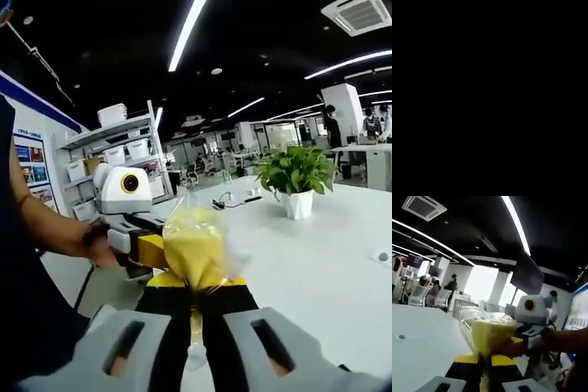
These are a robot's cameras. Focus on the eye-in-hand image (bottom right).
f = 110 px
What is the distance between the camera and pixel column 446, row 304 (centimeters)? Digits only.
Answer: 298.3
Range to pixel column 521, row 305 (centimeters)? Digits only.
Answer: 24.3
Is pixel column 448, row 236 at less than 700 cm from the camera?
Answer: yes
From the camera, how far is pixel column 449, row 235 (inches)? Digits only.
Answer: 126.0
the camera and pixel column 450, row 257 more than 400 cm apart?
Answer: yes
